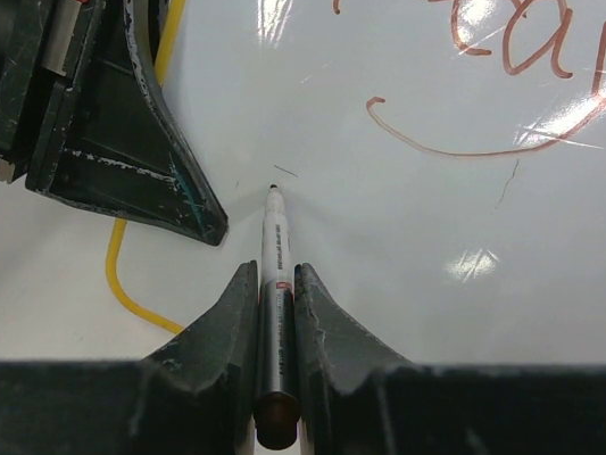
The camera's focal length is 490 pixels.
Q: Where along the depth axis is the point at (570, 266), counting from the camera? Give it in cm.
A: 20.8 cm
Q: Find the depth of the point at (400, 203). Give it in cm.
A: 21.4 cm
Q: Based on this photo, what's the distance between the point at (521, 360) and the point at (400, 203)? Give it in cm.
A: 9.1 cm
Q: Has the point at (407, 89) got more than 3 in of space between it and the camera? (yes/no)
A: Yes
